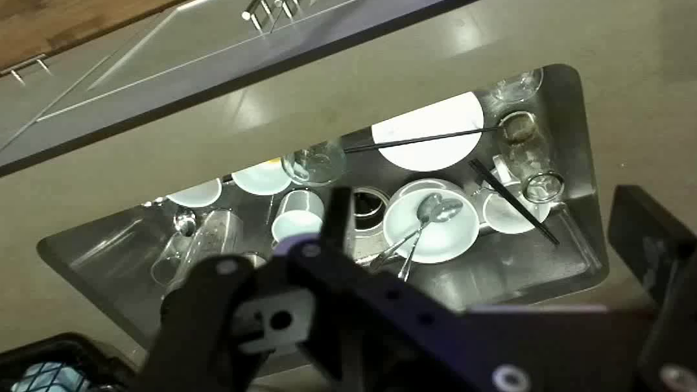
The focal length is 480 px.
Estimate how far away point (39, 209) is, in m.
0.587
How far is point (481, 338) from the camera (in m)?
0.078
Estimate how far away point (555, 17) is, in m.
0.484
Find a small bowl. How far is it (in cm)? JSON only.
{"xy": [449, 237], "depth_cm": 84.6}
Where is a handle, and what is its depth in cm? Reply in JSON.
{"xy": [32, 60], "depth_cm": 136.2}
